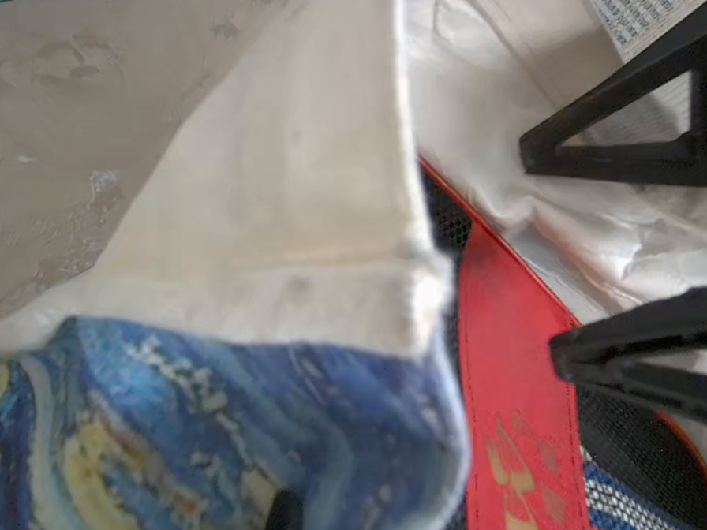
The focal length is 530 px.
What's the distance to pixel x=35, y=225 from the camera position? 296 millimeters
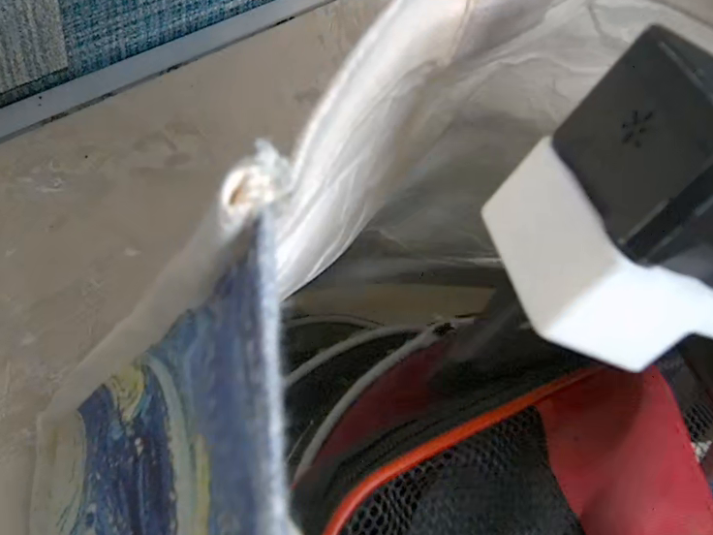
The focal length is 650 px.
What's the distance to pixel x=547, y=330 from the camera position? 114 millimeters
